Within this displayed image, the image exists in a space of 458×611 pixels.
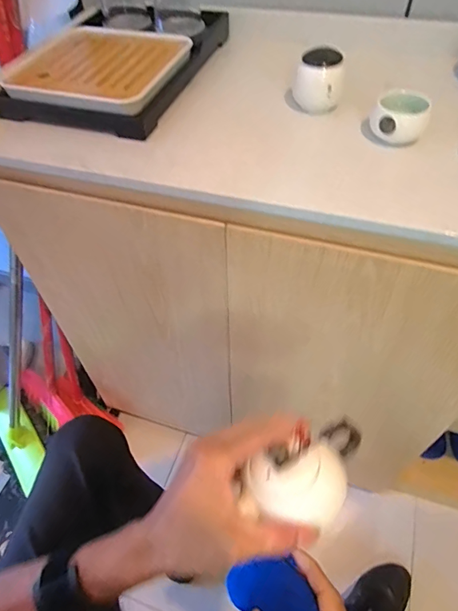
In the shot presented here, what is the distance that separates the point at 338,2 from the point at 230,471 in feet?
2.519

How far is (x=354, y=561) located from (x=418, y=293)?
81.3cm

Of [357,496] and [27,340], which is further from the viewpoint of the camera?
[27,340]

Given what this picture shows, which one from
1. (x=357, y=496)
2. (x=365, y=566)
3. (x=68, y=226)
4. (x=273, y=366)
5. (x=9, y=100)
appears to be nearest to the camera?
(x=9, y=100)

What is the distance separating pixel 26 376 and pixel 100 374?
316mm

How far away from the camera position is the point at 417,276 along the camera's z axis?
44.0 cm

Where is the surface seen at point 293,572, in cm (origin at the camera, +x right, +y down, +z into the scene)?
(5.7, 23.4, 36.0)

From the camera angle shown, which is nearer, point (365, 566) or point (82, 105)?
point (82, 105)

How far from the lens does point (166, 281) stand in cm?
60.0

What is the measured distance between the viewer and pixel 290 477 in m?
0.304

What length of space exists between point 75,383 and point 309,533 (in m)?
0.901

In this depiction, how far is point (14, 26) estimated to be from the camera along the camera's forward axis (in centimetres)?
55.9

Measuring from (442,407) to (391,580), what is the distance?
51.0cm

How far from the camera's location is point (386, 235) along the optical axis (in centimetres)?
41.9

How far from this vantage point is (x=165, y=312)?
0.653 metres

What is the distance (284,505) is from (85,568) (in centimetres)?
15.1

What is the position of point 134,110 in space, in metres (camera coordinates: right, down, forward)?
(-0.116, -0.240, 0.509)

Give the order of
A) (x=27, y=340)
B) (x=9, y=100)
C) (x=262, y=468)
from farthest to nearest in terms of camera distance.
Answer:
(x=27, y=340) → (x=9, y=100) → (x=262, y=468)

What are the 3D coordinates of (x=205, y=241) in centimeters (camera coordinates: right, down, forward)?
(-2.9, -7.9, 50.5)

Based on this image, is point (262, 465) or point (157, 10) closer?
point (262, 465)

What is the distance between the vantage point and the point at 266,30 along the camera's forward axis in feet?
2.186

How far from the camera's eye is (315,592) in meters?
0.339

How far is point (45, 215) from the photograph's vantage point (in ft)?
1.986
